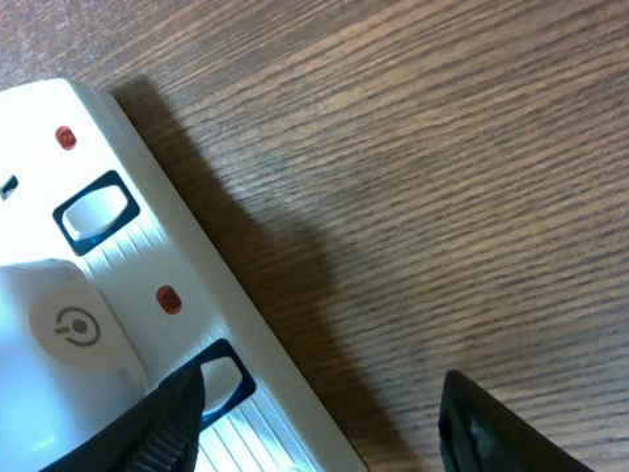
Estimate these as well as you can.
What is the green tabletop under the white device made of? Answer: The tabletop is brown, not green, and it has a wood-grain look.
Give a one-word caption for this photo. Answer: Switches
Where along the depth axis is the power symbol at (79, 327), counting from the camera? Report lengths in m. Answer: 0.095
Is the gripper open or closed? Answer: Open
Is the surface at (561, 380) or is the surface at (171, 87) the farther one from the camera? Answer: surface at (171, 87)
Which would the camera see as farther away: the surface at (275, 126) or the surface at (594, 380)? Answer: surface at (275, 126)
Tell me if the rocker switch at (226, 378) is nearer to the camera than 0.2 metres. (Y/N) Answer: Y
